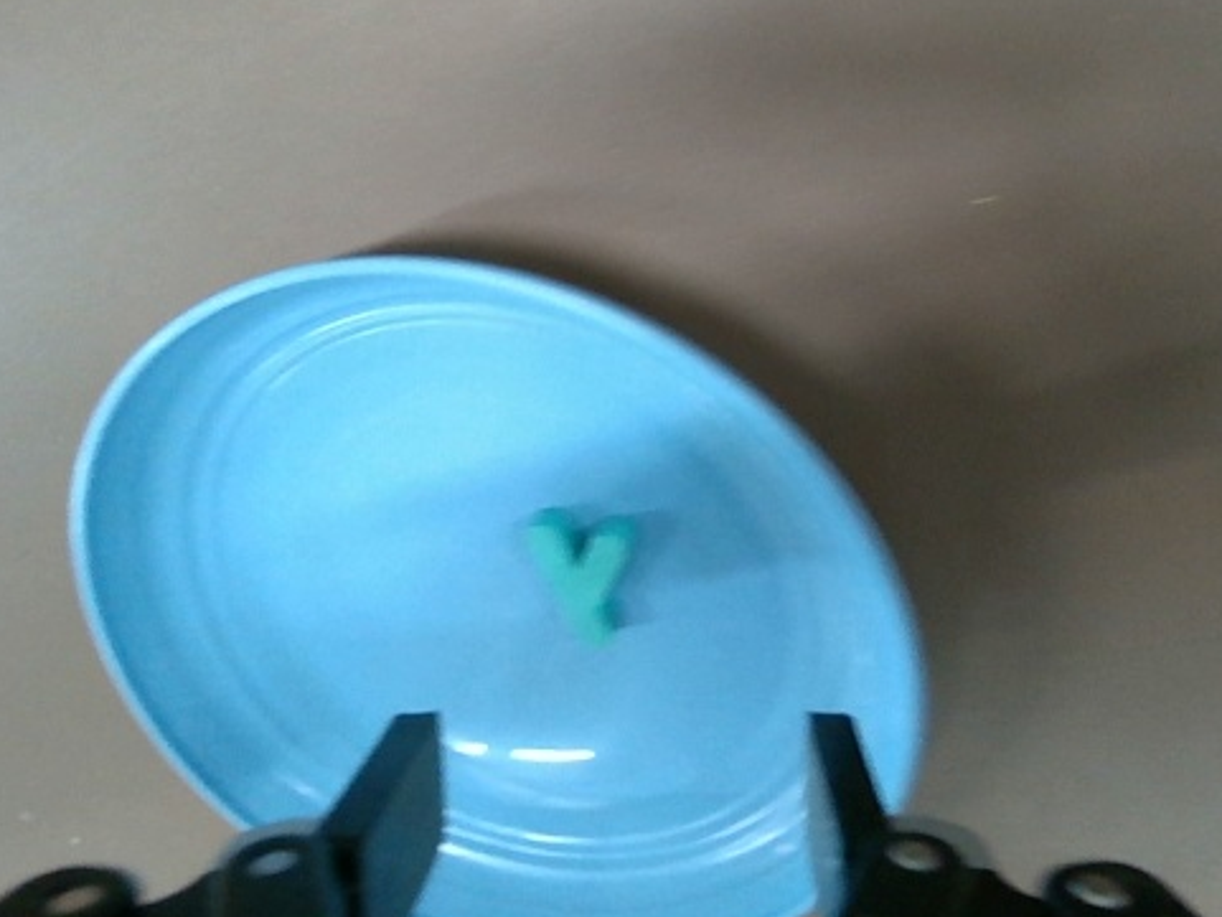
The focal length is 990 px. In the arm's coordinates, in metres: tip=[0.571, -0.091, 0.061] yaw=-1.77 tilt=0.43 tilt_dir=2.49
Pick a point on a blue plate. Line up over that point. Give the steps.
Blue plate: pixel (222, 532)
Where the gripper would land: (690, 543)
Gap right in the picture ≈ -0.115 m
Gap up in the picture ≈ -0.008 m
Picture right, in the arm's axes = (cos(yaw), sin(yaw)) = (cos(-1.77), sin(-1.77)) = (-0.198, -0.980)
Picture up, in the arm's axes = (-sin(yaw), cos(yaw)) = (0.980, -0.198)
Move = gap right × picture right + gap up × picture up = -0.115 × (-0.198, -0.980) + (-0.008) × (0.980, -0.198) = (0.015, 0.114) m
Target = tip + move = (0.571, -0.091) + (0.015, 0.114) = (0.586, 0.023) m
Length of the move = √(0.015² + 0.114²) = 0.115 m
Lined up already (within 0.02 m)? 0.115 ≥ 0.02, so no
